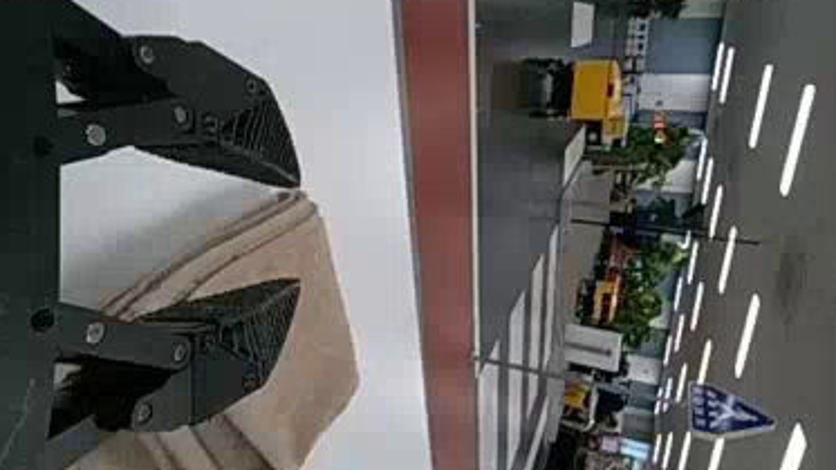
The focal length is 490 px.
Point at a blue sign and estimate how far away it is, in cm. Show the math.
Pixel: (729, 419)
Endpoints: (689, 411), (760, 411)
Size in pixels = 760 - 689 = 71 px
True size ~ 44.6 cm
Depth = focal length * true size / size in pixels = 490 * 44.6 / 71 = 307.8 cm
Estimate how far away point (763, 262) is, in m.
6.433
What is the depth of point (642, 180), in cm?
883.2
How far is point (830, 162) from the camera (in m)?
4.531
